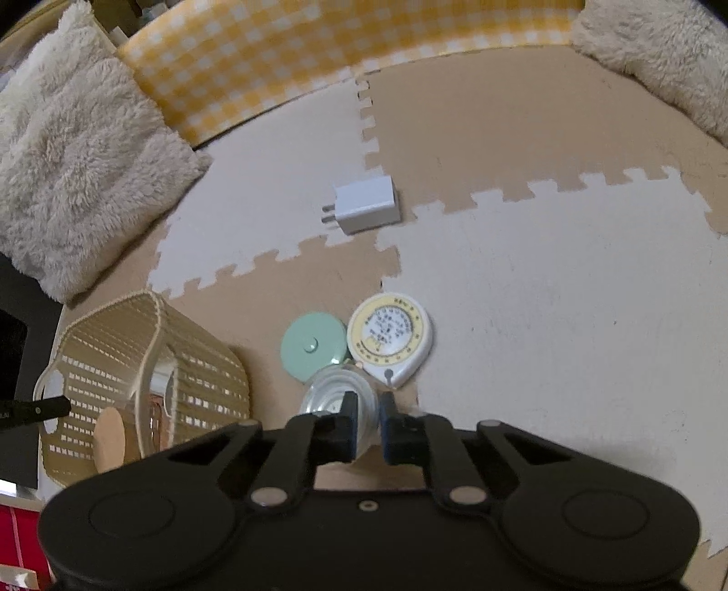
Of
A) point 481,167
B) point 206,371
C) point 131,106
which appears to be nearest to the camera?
point 206,371

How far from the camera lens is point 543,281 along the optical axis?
19.8cm

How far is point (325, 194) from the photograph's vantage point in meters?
0.296

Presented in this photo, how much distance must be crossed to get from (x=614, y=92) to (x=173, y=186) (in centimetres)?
55.8

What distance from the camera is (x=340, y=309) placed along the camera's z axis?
0.783 ft

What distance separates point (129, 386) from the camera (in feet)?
0.907

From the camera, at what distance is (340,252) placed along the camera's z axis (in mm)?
260

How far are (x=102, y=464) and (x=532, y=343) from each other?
13.62 inches

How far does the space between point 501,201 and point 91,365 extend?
38.9cm

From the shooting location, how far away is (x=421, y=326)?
197 millimetres

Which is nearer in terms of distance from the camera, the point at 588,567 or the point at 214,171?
the point at 588,567

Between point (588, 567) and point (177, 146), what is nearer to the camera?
point (588, 567)

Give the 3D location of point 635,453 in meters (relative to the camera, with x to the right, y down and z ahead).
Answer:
(0.150, 0.079, 0.136)

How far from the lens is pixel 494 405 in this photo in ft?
0.587

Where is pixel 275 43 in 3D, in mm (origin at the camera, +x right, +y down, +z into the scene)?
(-121, -344, 314)

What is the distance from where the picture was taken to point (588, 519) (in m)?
0.042

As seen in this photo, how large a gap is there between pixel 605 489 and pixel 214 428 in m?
0.191

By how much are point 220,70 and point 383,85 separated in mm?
223

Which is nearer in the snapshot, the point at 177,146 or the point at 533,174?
the point at 533,174

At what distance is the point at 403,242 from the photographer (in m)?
0.245

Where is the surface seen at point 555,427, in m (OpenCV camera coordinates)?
(0.103, 0.062, 0.161)

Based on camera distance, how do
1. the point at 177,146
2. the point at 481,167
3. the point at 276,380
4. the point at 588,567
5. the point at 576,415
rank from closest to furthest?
the point at 588,567 < the point at 576,415 < the point at 276,380 < the point at 481,167 < the point at 177,146

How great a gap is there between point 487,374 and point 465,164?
17.7 centimetres
